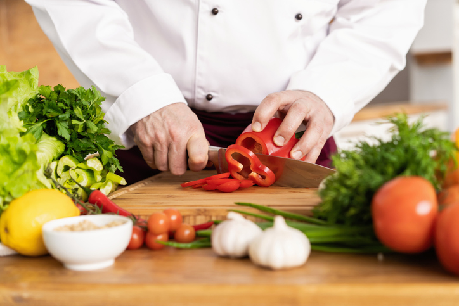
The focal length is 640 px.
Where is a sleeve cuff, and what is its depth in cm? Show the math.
Location: (140, 105)
Edges: (108, 135), (172, 78)
Span in pixels = √((172 - 108)² + (135 - 78)²) = 86 px
True span ≈ 13.7 cm
Depth = focal length × true span / span in pixels = 640 × 13.7 / 86 = 102.0 cm
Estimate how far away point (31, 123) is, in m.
0.863
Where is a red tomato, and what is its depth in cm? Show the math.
Location: (405, 214)
Edges: (404, 252), (406, 176)
Span in pixels = √((406 - 404)² + (252 - 176)²) = 76 px
True span ≈ 7.2 cm
Depth = focal length × true span / span in pixels = 640 × 7.2 / 76 = 60.6 cm
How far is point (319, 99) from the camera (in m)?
1.081
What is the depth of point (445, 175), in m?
0.674
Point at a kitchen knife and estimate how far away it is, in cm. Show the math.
Location: (279, 168)
Edges: (208, 156), (334, 172)
Span in pixels = √((334 - 208)² + (172 - 156)²) = 127 px
True span ≈ 19.5 cm
Depth = focal length × true span / span in pixels = 640 × 19.5 / 127 = 98.3 cm
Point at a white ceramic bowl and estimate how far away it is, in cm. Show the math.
Location: (87, 241)
Edges: (45, 244), (130, 238)
Span in pixels = √((130 - 45)² + (244 - 238)²) = 85 px
True span ≈ 8.6 cm
Depth = focal length × true span / span in pixels = 640 × 8.6 / 85 = 64.8 cm
